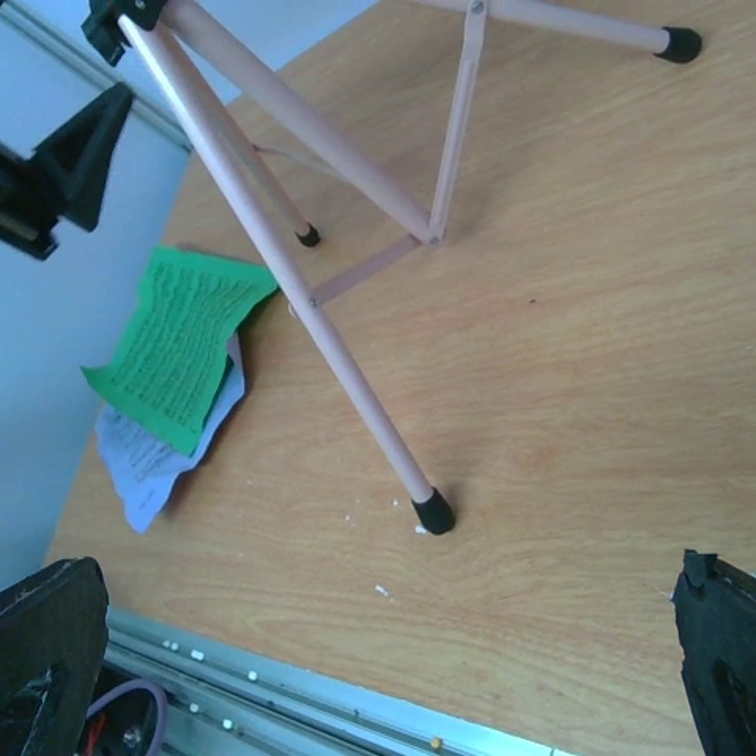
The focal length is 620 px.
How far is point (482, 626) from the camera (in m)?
0.334
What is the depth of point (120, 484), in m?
0.617
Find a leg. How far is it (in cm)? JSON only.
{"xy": [188, 90], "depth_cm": 28.8}
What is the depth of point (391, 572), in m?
0.389
